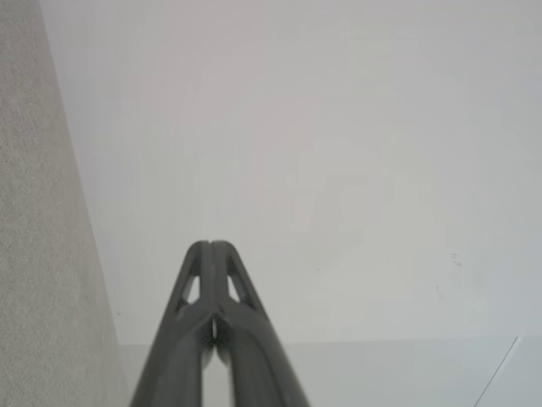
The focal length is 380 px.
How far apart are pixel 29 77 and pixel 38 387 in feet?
0.782

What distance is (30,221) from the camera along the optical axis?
0.260 metres

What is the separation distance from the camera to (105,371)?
45.6 centimetres

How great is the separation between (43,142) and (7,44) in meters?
0.081

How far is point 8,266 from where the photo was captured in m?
0.229

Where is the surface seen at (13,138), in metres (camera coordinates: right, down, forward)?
(-0.178, -0.045, 0.239)

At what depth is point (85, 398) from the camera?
37.3cm

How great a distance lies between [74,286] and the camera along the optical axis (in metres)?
0.349

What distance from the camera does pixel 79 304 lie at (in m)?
0.362

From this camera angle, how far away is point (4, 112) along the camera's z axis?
228 mm

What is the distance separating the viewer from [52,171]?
301 mm

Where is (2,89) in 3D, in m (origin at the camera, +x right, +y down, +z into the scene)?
(-0.178, -0.076, 0.227)

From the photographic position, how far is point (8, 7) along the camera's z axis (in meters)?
0.238

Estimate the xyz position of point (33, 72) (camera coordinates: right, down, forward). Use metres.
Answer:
(-0.186, -0.103, 0.272)
